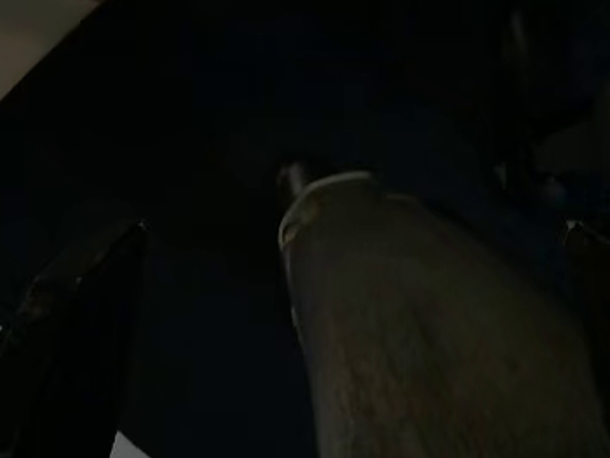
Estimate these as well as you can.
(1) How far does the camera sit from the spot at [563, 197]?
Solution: 62.4cm
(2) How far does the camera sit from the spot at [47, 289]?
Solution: 8.5cm
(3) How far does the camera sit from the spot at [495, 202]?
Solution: 64.0cm
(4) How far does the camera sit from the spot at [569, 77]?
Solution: 62.7cm
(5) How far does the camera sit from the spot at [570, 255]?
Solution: 11.1cm
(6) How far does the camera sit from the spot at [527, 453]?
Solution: 11.0cm
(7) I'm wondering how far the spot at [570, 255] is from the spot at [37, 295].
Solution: 7.9cm
